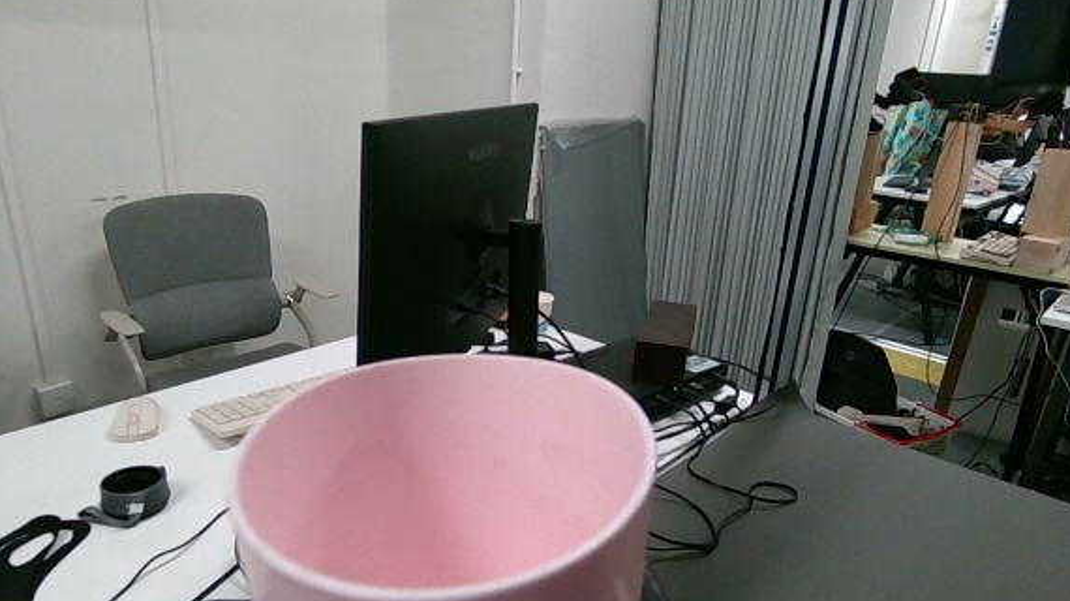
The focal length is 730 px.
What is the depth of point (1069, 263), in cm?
216.9
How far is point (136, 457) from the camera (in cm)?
98.1
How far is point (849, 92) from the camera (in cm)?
104.9
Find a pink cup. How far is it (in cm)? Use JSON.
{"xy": [440, 511], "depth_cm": 15.1}
